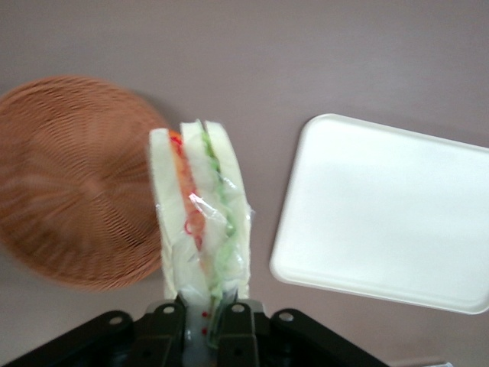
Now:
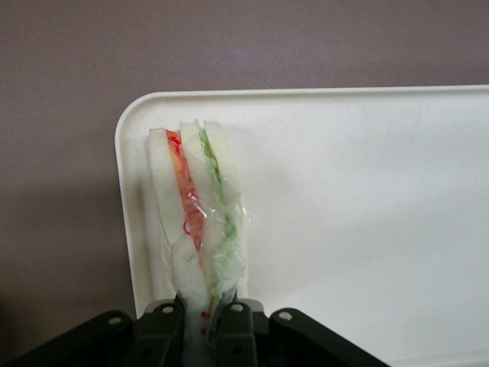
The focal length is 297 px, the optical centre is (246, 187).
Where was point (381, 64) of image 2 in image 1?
[441, 125]
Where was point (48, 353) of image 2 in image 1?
on the gripper
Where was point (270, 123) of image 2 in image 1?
[375, 141]
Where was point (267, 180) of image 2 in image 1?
[364, 169]
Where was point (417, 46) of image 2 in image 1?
[463, 120]
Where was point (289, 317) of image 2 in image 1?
on the gripper
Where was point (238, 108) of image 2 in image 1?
[362, 130]
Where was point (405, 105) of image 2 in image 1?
[447, 149]
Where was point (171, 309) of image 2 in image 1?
on the gripper
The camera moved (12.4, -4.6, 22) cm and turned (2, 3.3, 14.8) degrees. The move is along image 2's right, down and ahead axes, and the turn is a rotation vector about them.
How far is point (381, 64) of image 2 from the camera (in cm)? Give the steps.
Match in image 1: (441, 125)
Lens distortion: small
With the camera's turn undone = (441, 125) rotated by (-2, -3.3, -14.8) degrees = (396, 94)
Parallax in y = 94 − 64 = 30 px
Pixels from centre = 94 − 187 = -93 px
Depth = (focal length × move down − pixels from centre × move ahead) ÷ parallax = (297 × (-4.6) − (-93) × 22) ÷ 30 = (-1366.2 − (-2046)) ÷ 30 = 679.8 ÷ 30 = 22.7 cm
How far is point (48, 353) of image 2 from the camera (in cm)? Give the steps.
Match in image 1: it moves with the camera, so can't triangulate
Estimated depth ≈ 9.1 cm
